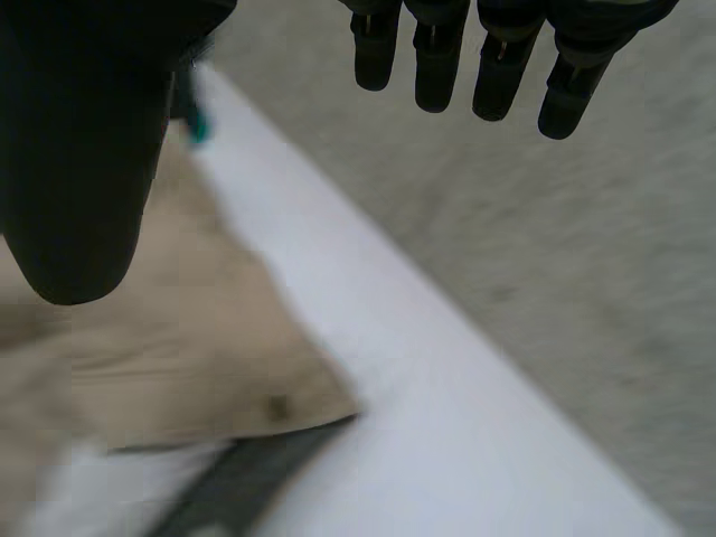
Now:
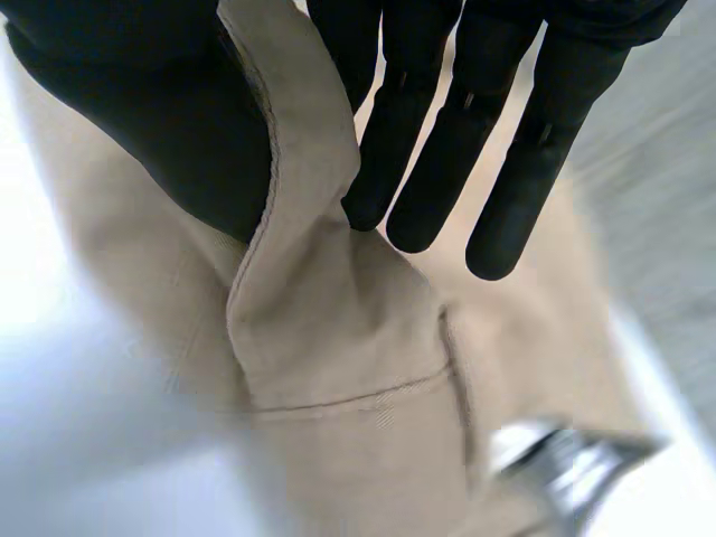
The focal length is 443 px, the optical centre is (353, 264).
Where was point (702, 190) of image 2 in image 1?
[476, 209]
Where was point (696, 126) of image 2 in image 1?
[459, 165]
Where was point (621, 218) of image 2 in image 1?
[435, 240]
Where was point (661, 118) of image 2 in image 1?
[436, 162]
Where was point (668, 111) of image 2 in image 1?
[439, 157]
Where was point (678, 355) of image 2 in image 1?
[501, 328]
